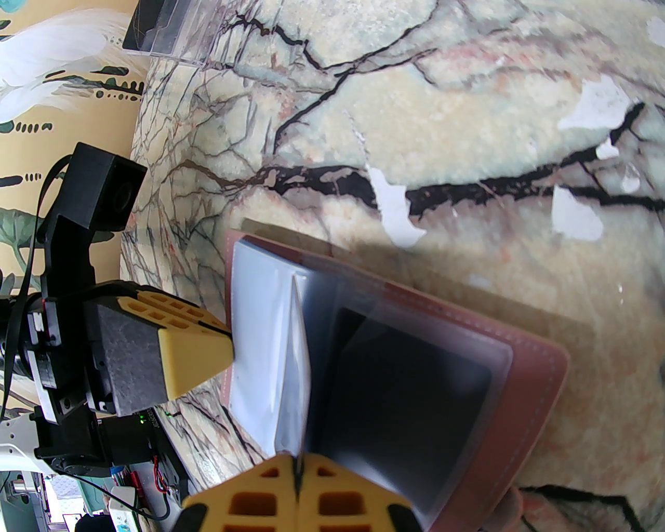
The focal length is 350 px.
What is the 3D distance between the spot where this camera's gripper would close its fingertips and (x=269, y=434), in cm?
6.1

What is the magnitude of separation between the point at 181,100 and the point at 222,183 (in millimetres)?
142

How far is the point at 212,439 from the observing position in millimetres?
225

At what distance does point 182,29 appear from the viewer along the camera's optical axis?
0.218 meters

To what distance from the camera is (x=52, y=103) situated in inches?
16.38

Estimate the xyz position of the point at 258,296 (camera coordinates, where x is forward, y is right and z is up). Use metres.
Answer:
(0.144, -0.017, -0.012)

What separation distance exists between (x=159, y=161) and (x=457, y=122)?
306 millimetres

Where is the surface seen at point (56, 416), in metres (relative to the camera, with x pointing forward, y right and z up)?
(0.131, -0.124, -0.075)

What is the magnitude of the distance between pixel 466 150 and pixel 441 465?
87 millimetres

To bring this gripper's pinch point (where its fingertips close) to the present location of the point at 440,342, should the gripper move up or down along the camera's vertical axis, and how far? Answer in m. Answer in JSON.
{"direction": "up", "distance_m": 0.030}

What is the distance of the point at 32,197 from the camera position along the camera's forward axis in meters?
0.441

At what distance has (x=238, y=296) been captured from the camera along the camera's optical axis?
160mm

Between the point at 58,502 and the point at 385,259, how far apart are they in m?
3.939

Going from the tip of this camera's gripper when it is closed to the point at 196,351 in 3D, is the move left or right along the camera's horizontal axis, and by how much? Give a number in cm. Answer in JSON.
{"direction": "left", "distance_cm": 5.0}

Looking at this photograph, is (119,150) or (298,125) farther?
(119,150)

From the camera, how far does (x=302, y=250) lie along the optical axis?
13.5 cm

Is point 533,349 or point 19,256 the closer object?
point 533,349

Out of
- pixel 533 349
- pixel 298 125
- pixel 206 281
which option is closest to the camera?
pixel 533 349

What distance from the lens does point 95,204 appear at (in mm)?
150

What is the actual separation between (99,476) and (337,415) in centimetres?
35.0

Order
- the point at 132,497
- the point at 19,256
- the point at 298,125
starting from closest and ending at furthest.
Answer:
the point at 298,125
the point at 19,256
the point at 132,497

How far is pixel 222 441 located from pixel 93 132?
53.0 cm

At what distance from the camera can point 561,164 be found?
0.062 meters

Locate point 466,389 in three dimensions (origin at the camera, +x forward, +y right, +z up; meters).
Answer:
(0.074, 0.041, -0.029)

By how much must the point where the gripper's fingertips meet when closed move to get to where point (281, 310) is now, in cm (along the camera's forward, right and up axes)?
(4.1, -0.9, 3.3)

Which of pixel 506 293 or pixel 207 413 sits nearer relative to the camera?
pixel 506 293

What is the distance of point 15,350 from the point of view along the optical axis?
0.473 feet
